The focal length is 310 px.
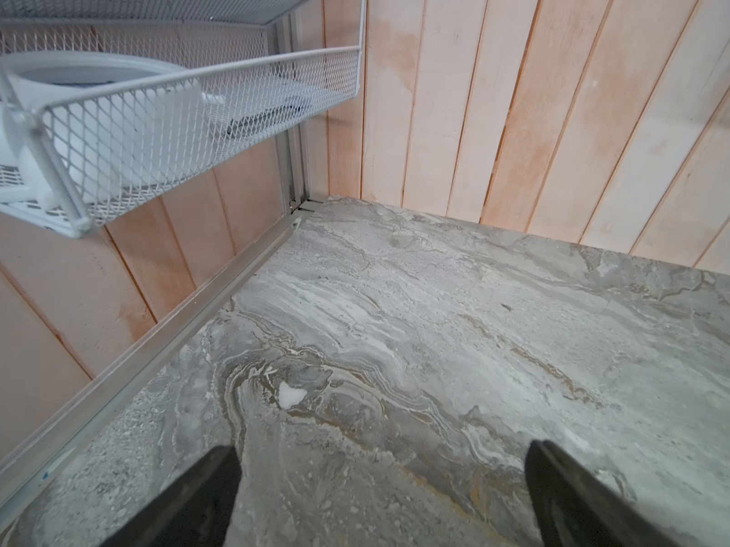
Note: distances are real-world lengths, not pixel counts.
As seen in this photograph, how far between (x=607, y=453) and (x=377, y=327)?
0.18 meters

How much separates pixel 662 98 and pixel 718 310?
0.708 ft

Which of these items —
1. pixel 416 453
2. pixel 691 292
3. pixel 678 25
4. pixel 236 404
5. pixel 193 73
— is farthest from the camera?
pixel 691 292

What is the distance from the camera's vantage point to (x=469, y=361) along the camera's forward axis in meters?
0.25

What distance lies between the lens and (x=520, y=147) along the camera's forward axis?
0.37m

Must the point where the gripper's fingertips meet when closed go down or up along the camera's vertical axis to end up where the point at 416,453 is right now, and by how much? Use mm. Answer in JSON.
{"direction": "down", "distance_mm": 57}

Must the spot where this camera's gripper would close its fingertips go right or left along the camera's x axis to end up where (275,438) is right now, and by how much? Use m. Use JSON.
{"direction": "left", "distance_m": 0.063}

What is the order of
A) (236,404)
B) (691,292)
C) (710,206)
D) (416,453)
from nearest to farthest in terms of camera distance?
1. (416,453)
2. (236,404)
3. (691,292)
4. (710,206)

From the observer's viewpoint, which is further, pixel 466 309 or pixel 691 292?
pixel 691 292

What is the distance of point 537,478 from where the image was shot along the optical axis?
0.09 metres

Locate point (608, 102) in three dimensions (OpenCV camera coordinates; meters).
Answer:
(0.268, -0.176, 0.325)

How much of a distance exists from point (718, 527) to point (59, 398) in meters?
0.45

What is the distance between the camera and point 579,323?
28.1cm

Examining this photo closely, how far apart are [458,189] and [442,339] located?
234mm

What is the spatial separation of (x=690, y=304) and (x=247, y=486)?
43.9cm

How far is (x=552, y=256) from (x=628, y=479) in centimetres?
23.7

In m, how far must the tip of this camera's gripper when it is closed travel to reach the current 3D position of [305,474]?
0.12

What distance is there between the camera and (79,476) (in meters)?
0.19

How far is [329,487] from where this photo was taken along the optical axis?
181mm

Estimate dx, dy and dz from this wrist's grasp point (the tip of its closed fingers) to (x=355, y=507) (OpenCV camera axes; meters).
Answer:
(-0.010, 0.073, 0.079)

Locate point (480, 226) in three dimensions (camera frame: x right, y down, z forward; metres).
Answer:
(0.159, -0.060, 0.413)

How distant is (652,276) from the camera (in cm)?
33.7

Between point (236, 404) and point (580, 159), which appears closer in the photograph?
point (236, 404)

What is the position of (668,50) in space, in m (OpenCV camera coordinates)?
(0.301, -0.207, 0.291)

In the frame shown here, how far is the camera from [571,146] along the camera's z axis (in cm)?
35.5

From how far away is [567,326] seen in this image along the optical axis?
0.28 meters

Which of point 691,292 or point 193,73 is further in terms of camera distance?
point 691,292
